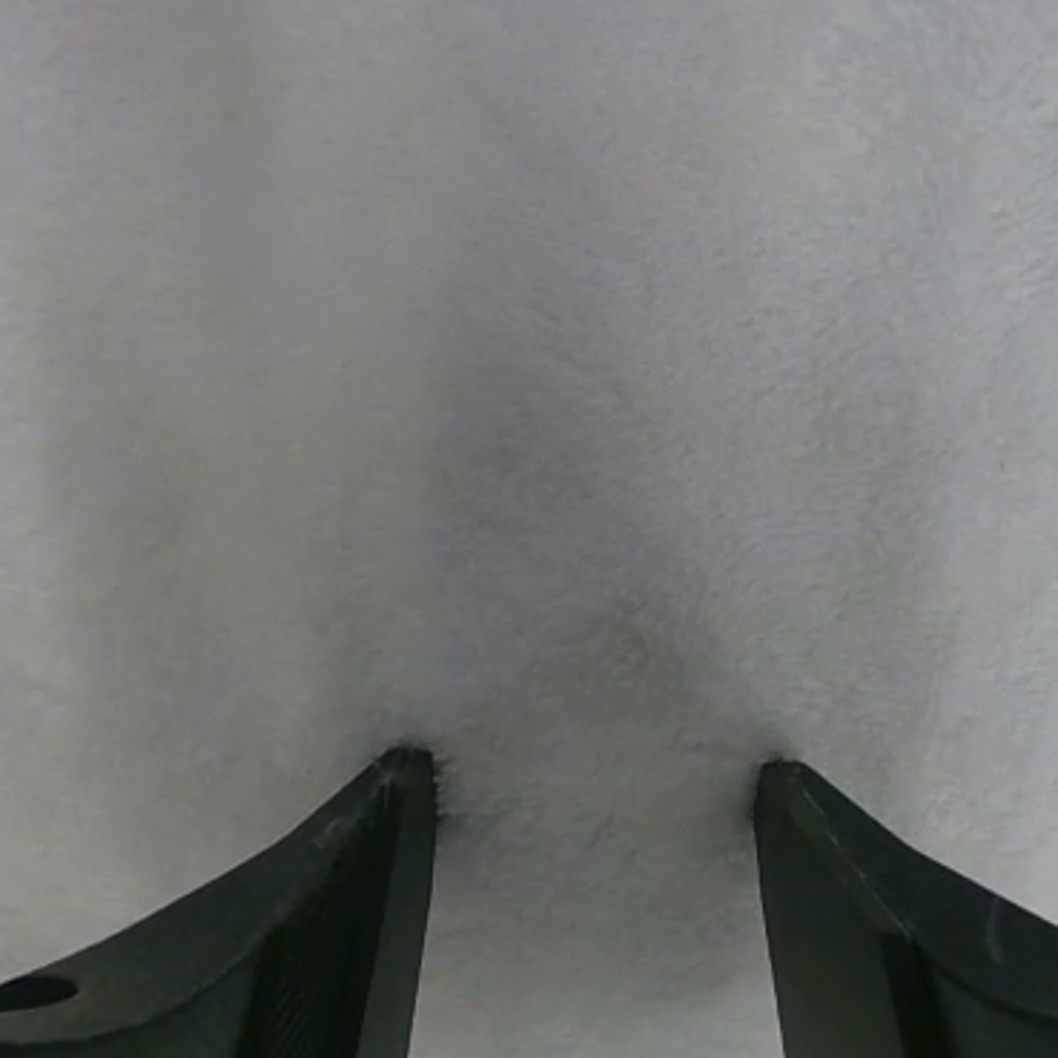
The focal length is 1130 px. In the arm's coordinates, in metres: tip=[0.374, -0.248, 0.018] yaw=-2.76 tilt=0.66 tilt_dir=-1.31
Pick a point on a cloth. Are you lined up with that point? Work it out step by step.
Cloth: pixel (956, 382)
Going straight down, the gripper lands at: (591, 784)
Error right in the image ≈ 0.046 m
Error up in the image ≈ 0.053 m
Image right, in the arm's axes = (cos(yaw), sin(yaw)) = (cos(-2.76), sin(-2.76)) = (-0.928, -0.372)
Image up, in the arm's axes = (-sin(yaw), cos(yaw)) = (0.372, -0.928)
Move = error right × image right + error up × image up = 0.046 × (-0.928, -0.372) + 0.053 × (0.372, -0.928) = (-0.023, -0.066) m
Target = tip + move = (0.374, -0.248) + (-0.023, -0.066) = (0.351, -0.314) m
Distance to move = √((-0.023)² + (-0.066)²) = 0.070 m
Lined up (within 0.02 m)? 0.070 ≥ 0.02, so no
